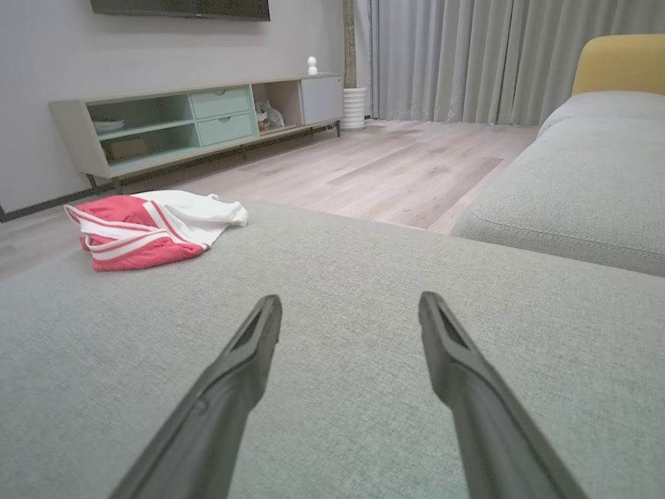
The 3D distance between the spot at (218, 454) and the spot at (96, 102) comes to 2.04 m.
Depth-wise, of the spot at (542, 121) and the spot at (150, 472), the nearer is the spot at (150, 472).
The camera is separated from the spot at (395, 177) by 1.92 m.
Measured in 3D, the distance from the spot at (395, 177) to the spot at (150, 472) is 1.95 m.
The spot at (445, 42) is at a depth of 3.28 m.
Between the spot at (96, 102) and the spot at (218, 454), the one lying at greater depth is the spot at (96, 102).
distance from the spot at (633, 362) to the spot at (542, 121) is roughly 3.52 m
